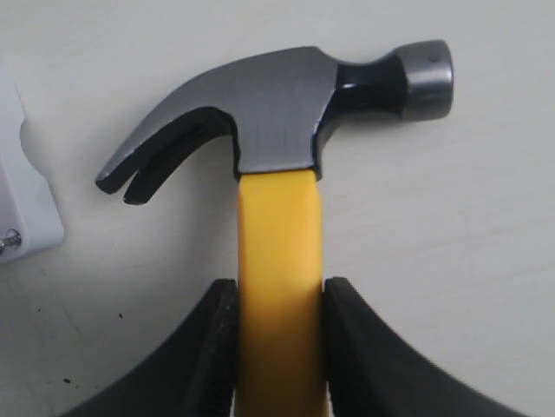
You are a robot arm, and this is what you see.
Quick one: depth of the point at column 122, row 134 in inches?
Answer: 7.0 in.
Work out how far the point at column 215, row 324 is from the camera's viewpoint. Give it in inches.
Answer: 3.6 in.
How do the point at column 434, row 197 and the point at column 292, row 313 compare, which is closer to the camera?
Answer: The point at column 292, row 313.
